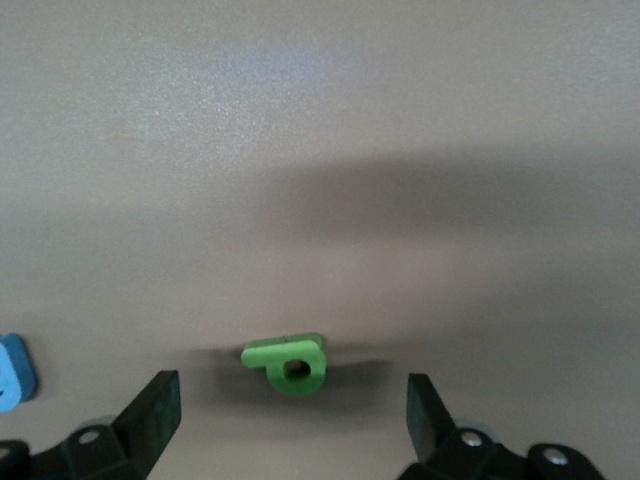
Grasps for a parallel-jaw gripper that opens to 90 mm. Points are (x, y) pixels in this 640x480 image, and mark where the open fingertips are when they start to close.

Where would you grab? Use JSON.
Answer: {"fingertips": [[278, 309], [296, 410]]}

